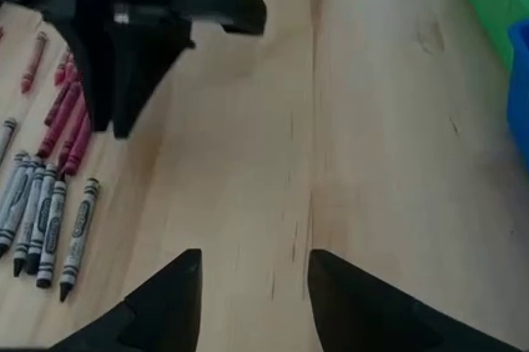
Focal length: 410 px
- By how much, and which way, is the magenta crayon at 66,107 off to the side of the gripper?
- 0.149 meters to the left.
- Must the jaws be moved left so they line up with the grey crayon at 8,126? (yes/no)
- Yes.
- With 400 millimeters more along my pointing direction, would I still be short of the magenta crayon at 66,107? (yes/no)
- No.
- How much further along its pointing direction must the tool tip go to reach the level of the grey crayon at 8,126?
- 0.256 meters.
